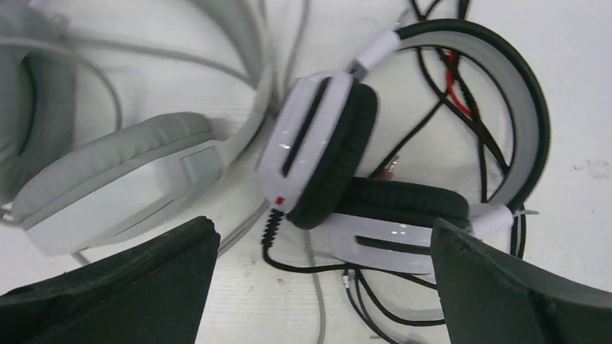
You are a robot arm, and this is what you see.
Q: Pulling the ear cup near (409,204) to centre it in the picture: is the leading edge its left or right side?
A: Left
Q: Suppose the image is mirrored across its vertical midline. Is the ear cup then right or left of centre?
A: Left
